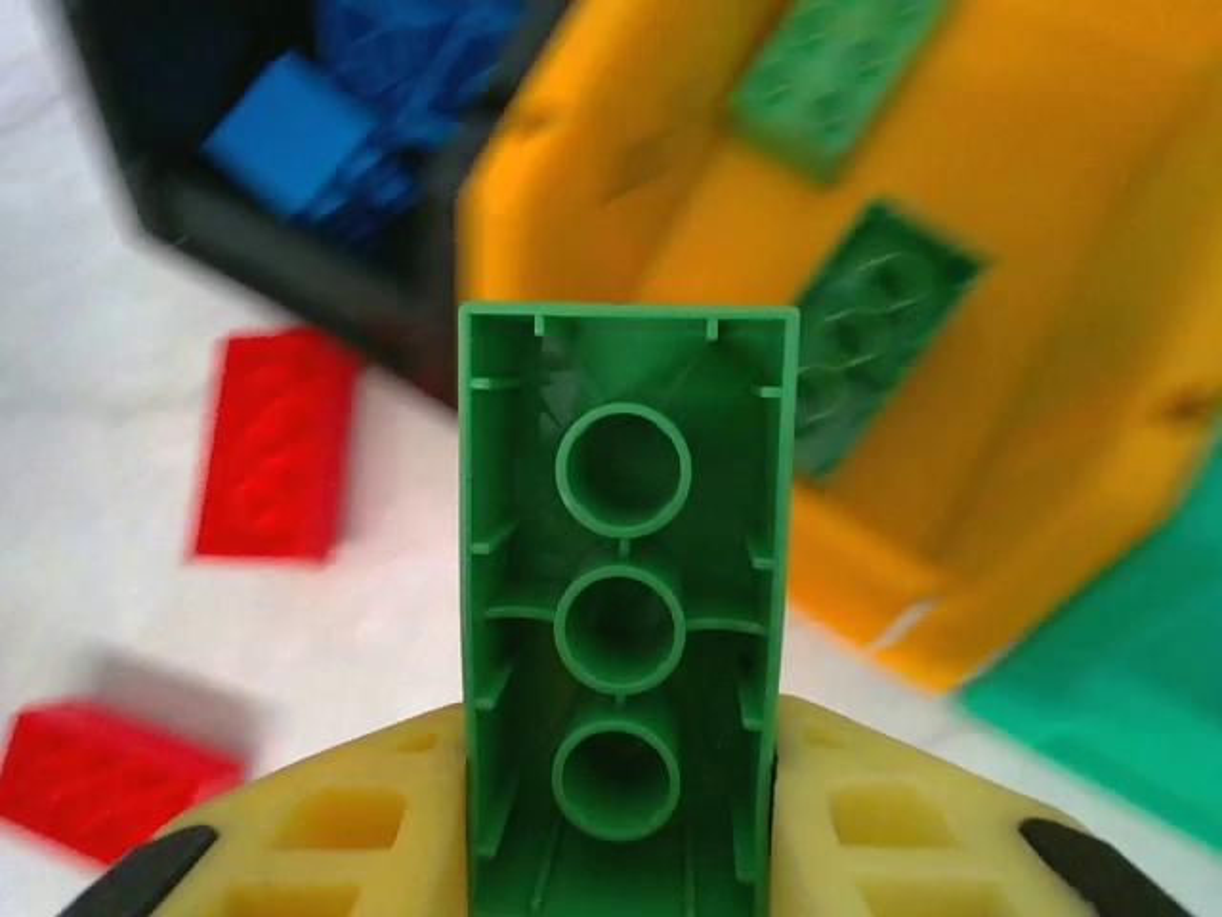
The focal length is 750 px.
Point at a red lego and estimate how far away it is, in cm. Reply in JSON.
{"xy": [96, 778], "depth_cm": 20.2}
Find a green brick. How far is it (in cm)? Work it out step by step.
Position in the image: (892, 281)
Opposite edges: (798, 300), (903, 378)
Apparent size = √((903 - 798)² + (378 - 300)²) = 131 px
Actual size ≈ 3.0 cm
Depth = focal length × actual size / apparent size = 750 × 3.0 / 131 = 17.2 cm
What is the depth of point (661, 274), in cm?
20.5
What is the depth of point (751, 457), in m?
0.080
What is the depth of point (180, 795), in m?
0.197
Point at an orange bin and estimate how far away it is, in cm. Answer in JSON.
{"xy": [1051, 132], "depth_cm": 18.9}
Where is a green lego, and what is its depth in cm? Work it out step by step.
Position in the image: (669, 663)
Opposite edges: (464, 610), (781, 610)
Apparent size = 781 - 464 = 317 px
Actual size ≈ 3.0 cm
Depth = focal length × actual size / apparent size = 750 × 3.0 / 317 = 7.1 cm
